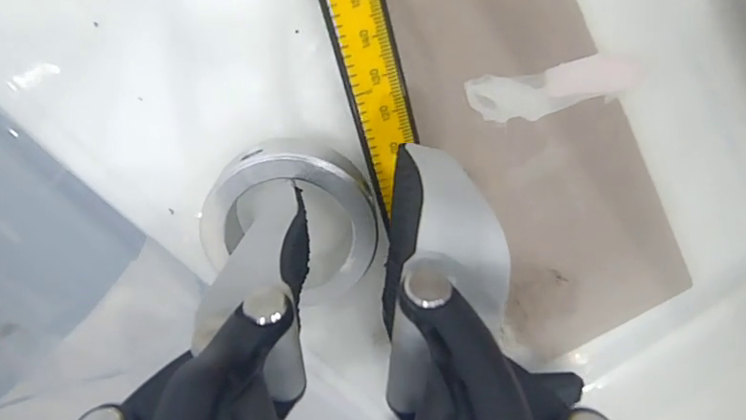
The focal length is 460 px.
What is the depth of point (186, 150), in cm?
13.2
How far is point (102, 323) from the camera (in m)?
0.158
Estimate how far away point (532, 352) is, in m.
0.169
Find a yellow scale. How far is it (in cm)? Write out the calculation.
Pixel: (366, 48)
Edges: (342, 61), (394, 46)
Apparent size = √((394 − 342)² + (61 − 46)²) = 54 px
Physical size ≈ 1.4 cm
Depth = focal length × physical size ÷ apparent size = 460 × 1.4 ÷ 54 = 11.9 cm
